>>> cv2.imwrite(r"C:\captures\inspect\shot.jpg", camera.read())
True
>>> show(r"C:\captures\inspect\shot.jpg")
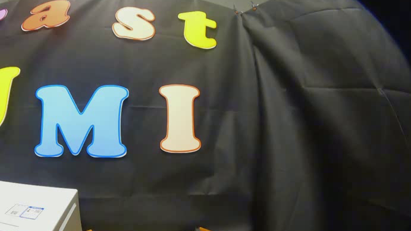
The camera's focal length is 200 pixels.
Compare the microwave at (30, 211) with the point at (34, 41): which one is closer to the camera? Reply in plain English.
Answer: The nearer one is the microwave at (30, 211).
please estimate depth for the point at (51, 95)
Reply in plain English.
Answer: 0.479 m.
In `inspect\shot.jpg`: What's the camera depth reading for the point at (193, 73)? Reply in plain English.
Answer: Depth: 0.751 m.
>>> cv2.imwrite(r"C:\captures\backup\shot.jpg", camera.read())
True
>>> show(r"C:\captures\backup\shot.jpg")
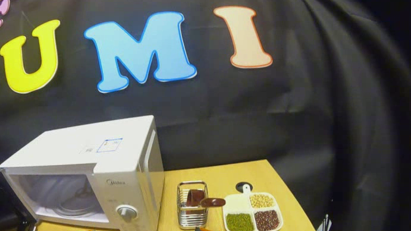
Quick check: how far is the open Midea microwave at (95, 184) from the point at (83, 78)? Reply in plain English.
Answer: Best guess: 0.430 m.
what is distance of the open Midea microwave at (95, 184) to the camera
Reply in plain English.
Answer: About 0.265 m.
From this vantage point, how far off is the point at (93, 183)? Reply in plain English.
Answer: Maybe 0.266 m.
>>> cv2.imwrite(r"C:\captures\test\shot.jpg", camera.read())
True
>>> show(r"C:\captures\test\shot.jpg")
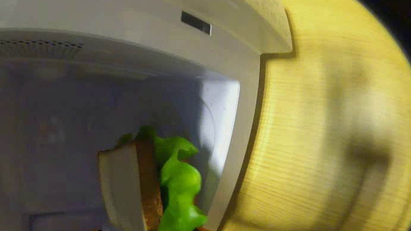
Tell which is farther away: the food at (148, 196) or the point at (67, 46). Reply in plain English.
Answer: That would be the food at (148, 196).
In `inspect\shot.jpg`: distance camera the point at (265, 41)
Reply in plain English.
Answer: Roughly 0.831 m.
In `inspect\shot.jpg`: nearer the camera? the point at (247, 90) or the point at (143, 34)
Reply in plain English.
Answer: The nearer one is the point at (143, 34).
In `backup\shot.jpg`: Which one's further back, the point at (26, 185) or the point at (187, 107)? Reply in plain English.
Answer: The point at (187, 107) is the farther one.
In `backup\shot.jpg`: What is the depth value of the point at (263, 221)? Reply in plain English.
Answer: That's 0.378 m.
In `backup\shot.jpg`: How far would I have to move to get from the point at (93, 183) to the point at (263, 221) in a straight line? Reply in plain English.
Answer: Approximately 0.392 m.
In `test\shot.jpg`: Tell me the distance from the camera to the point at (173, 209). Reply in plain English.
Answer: Somewhere near 0.107 m.
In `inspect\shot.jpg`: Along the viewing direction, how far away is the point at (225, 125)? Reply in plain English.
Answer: Approximately 0.769 m.
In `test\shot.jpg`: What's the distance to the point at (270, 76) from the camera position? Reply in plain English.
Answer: Around 0.171 m.
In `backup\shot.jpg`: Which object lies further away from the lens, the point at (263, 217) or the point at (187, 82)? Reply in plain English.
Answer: The point at (187, 82) is farther.
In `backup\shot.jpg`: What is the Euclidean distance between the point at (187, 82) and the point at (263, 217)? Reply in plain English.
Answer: Around 0.484 m, point to point.
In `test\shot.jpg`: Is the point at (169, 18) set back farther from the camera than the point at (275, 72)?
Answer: No.
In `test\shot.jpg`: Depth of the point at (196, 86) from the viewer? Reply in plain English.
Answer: About 0.164 m from the camera.
